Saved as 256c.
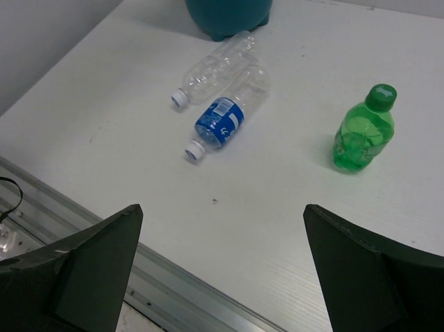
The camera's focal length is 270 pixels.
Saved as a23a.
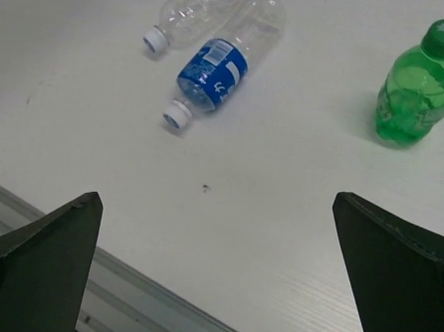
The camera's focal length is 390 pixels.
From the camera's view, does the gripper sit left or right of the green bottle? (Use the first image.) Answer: left
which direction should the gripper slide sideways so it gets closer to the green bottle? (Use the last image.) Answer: right
